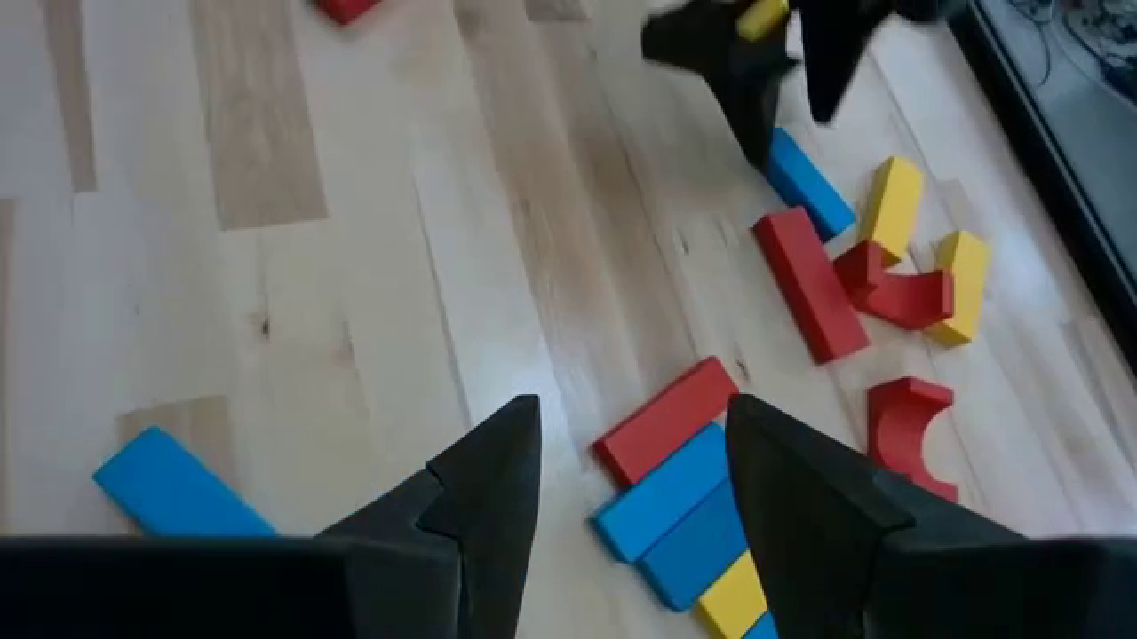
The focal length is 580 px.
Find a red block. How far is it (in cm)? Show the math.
Pixel: (658, 428)
Edges: (650, 399), (684, 443)
Size in the image = sqrt((684 - 650)**2 + (443 - 399)**2) = 56 px
Actual size ~ 2.6 cm
Distance = focal length * actual size / size in the image = 580 * 2.6 / 56 = 26.9 cm
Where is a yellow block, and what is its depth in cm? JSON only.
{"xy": [962, 251], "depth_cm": 36.4}
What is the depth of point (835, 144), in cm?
38.4
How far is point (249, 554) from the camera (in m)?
0.035
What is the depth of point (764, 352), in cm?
31.6
